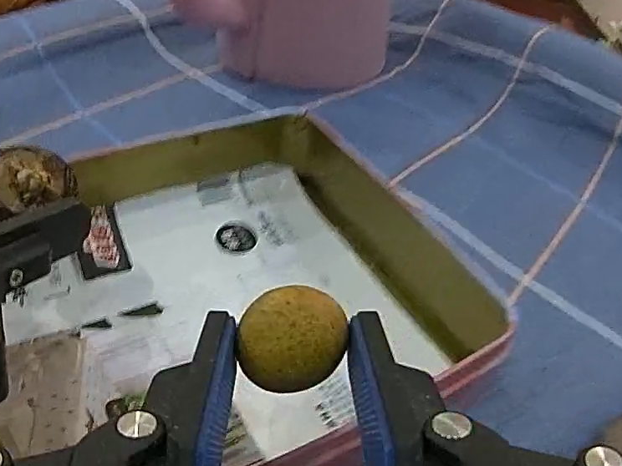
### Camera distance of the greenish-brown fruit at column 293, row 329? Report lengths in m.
0.108

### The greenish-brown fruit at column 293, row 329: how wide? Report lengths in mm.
24

